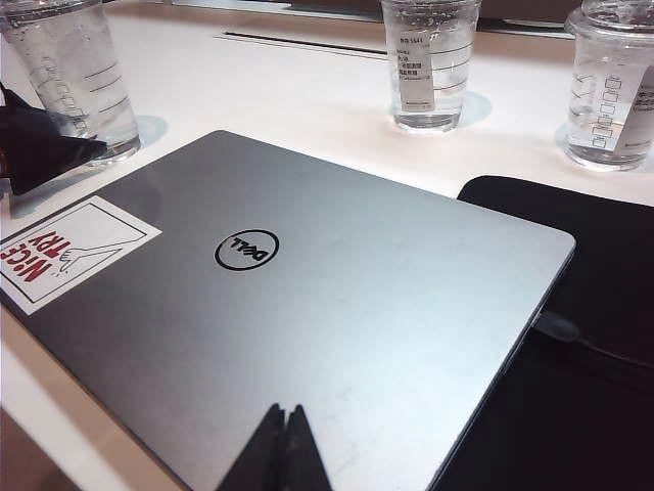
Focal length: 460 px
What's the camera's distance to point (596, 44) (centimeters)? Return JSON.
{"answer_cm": 30.9}
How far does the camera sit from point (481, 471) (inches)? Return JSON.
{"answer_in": 7.3}
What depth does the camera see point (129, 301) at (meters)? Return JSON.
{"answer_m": 0.258}
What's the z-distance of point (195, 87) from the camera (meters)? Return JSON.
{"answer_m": 0.581}
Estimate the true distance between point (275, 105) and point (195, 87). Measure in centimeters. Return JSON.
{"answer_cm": 13.2}
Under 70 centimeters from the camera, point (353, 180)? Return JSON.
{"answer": true}
